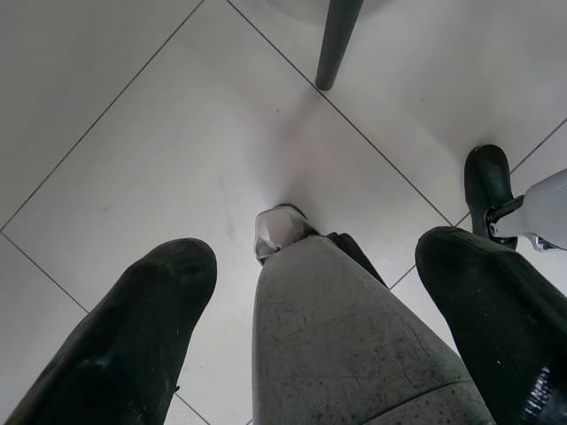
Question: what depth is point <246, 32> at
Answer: 0.587 m

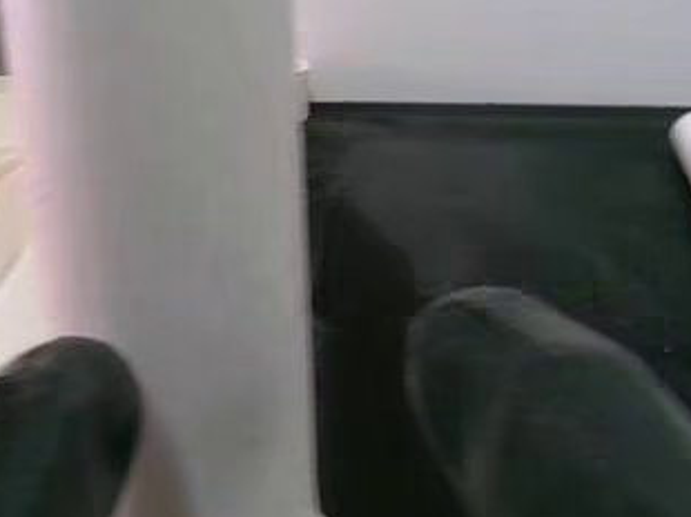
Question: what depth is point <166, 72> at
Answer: 0.092 m

